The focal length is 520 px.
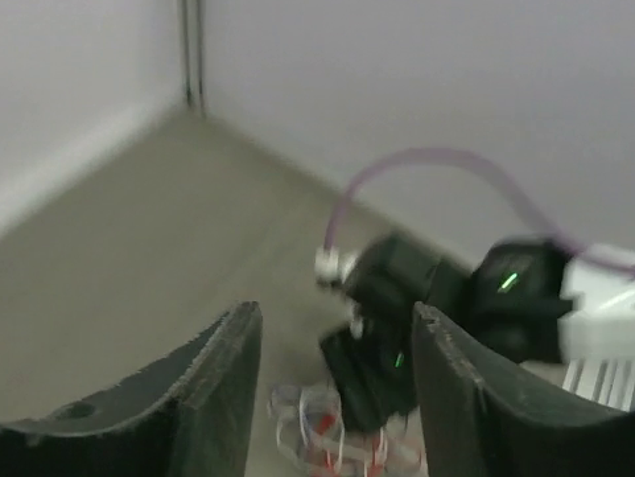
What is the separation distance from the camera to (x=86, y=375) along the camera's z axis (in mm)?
566

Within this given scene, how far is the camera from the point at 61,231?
0.672m

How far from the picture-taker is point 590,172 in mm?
610

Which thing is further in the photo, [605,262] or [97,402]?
[605,262]

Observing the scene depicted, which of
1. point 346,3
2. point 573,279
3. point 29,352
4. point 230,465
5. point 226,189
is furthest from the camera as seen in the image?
point 226,189

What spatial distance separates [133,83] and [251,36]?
0.624ft

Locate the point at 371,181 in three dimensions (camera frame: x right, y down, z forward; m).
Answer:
(0.085, -0.088, 0.808)

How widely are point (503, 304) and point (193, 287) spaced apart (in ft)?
1.396

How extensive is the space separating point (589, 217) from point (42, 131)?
0.716 meters

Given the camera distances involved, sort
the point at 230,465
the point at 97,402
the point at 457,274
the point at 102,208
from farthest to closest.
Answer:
the point at 102,208, the point at 457,274, the point at 230,465, the point at 97,402

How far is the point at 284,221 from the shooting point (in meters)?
0.740

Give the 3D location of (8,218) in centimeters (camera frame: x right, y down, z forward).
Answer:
(-38.9, -2.5, 67.2)

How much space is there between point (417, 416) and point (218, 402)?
21.44 inches

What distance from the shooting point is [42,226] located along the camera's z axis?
0.673 metres

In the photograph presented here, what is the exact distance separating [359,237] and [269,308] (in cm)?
17.7

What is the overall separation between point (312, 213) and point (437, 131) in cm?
21.0

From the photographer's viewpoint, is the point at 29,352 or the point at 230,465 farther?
the point at 29,352

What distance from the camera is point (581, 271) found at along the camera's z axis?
1.048 feet

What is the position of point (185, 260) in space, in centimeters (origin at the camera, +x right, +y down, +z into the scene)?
(-16.8, 2.9, 67.4)

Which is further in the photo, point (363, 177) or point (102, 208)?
point (363, 177)

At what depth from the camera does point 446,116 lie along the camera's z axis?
2.201ft

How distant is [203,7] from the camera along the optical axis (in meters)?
0.780

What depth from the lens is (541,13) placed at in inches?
21.00
